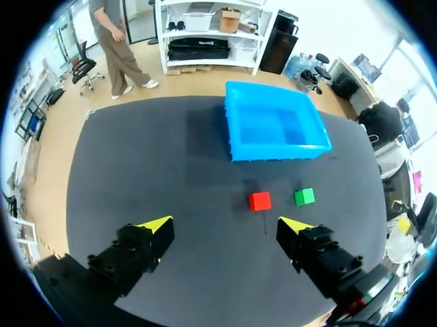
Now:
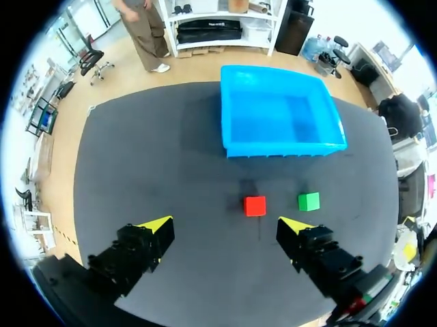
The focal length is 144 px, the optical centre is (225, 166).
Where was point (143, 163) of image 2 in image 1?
[148, 167]
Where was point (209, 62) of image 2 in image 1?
[197, 80]
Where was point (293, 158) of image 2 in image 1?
[287, 161]
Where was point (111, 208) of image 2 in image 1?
[112, 213]
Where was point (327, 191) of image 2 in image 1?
[319, 187]
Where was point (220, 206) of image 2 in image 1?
[227, 205]
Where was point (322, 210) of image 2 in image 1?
[317, 204]
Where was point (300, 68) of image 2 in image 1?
[282, 86]
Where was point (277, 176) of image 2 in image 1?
[275, 176]
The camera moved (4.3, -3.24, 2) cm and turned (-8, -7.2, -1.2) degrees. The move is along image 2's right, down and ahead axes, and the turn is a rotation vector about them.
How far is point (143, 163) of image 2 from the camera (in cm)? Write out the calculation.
In image 1: (148, 167)
Lens distortion: too large to triangulate
Estimated depth ≈ 24.5 cm
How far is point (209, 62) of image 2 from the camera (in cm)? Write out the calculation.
In image 1: (197, 80)
Lens distortion: too large to triangulate
Estimated depth ≈ 119.9 cm
